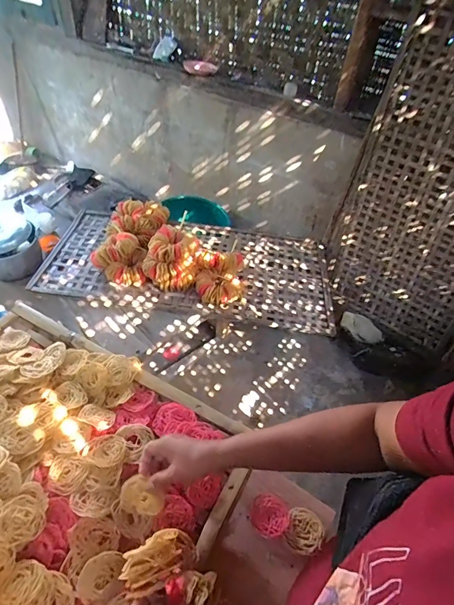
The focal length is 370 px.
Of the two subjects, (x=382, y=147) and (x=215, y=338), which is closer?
(x=382, y=147)

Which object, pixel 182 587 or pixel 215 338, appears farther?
pixel 215 338

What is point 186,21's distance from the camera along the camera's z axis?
184.9cm

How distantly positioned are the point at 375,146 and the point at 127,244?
1.049 m

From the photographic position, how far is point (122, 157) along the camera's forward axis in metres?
2.354

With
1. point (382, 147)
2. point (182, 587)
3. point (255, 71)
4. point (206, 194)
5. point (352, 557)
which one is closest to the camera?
point (352, 557)

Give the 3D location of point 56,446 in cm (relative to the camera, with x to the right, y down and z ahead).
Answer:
(-28.1, 23.8, 60.9)

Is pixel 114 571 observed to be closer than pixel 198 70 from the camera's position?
Yes

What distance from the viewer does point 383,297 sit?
167.4cm

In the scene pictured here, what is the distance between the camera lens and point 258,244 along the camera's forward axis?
176.4 centimetres

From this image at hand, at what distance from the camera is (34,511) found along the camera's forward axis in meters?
0.513

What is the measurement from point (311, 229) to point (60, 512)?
1.645 metres

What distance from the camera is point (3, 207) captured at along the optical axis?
8.146ft

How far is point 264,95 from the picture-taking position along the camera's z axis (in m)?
1.670

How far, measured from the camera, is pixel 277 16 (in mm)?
1620

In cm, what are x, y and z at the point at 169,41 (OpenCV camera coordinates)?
(-29.6, -135.3, 191.1)

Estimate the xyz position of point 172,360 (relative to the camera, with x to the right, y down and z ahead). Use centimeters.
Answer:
(-25.2, 26.9, 170.5)

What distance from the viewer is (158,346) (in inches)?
52.81

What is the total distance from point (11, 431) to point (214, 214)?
1.776m

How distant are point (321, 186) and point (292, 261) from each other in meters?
0.376

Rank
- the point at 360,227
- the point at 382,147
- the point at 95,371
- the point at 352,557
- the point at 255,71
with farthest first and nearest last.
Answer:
the point at 255,71 → the point at 360,227 → the point at 382,147 → the point at 95,371 → the point at 352,557

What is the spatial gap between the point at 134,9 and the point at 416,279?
2.011 metres

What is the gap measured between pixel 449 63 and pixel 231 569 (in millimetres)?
1409
